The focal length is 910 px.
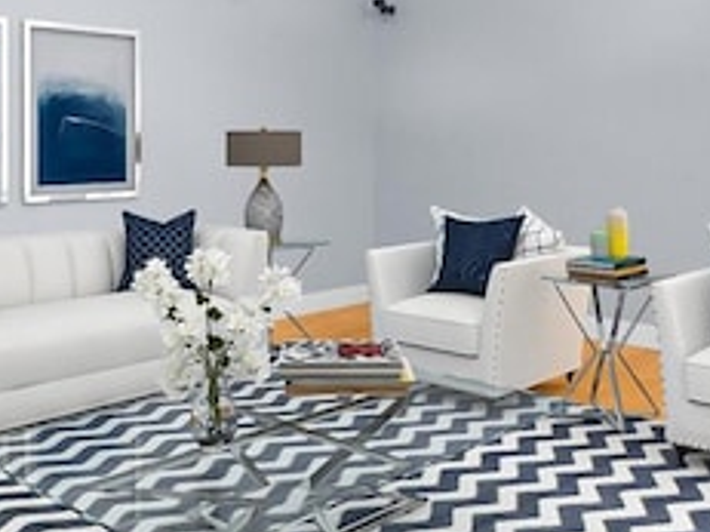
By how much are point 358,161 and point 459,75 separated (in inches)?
41.3

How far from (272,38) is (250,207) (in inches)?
58.5

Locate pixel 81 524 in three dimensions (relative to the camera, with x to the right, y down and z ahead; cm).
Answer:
(-89, 82, 307)

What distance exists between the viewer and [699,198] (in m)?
5.22

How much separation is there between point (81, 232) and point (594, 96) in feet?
10.3

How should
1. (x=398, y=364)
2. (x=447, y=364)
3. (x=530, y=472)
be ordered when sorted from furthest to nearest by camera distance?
1. (x=447, y=364)
2. (x=530, y=472)
3. (x=398, y=364)

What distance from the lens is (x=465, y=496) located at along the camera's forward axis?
3270mm

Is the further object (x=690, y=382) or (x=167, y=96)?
(x=167, y=96)

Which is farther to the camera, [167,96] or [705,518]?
[167,96]

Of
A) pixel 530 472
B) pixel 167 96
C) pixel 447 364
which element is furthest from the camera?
pixel 167 96

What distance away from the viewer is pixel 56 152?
505 cm

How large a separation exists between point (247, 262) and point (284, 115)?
184 centimetres

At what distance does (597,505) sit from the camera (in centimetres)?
321

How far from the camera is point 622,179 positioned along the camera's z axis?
5.51 m

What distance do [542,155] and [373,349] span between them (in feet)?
10.7

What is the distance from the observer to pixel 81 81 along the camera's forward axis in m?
5.10

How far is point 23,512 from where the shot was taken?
3.16 meters

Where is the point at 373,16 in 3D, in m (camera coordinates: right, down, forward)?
(0.14, -1.90, 6.75)

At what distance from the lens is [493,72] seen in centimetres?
607

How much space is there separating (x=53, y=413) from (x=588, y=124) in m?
3.52

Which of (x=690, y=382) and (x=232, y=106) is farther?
(x=232, y=106)

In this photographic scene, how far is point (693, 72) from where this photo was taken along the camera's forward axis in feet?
16.9

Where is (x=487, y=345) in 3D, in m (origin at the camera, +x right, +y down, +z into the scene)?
(0.60, 0.34, 4.26)
